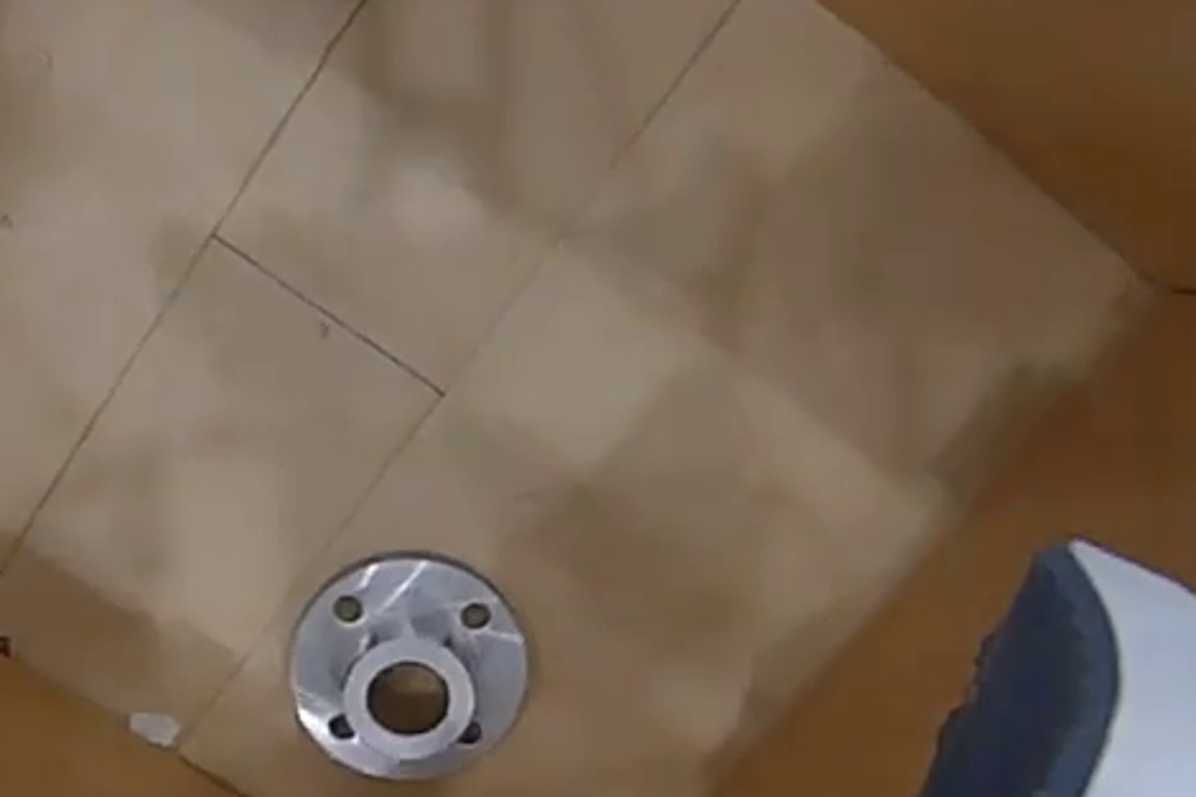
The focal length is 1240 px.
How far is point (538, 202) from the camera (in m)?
0.270
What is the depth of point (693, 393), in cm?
28.4
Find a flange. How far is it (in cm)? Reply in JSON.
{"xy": [405, 625], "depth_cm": 29.5}
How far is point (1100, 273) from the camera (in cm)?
27.4
